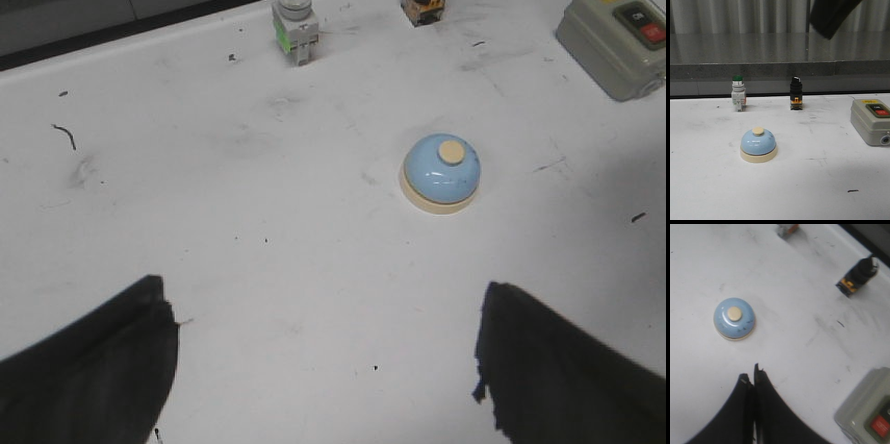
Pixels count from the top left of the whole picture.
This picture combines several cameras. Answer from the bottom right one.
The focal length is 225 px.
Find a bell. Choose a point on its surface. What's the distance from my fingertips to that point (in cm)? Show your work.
Where the fingertips would meet: pixel (755, 390), depth: about 11.7 cm
Bell: pixel (734, 319), depth: about 29.8 cm
Ahead = object depth - fingertip depth = 29.8 - 11.7 = 18.1 cm
Right of the fingertips: about -2.2 cm
Down from the fingertips: about -4.5 cm
Distance = sqrt(ahead^2 + right^2 + down^2) = sqrt(18.1^2 + (-2.2)^2 + (-4.5)^2) = 18.8 cm
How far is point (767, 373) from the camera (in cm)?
32.7
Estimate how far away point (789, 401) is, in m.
0.320
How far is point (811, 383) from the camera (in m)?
0.327
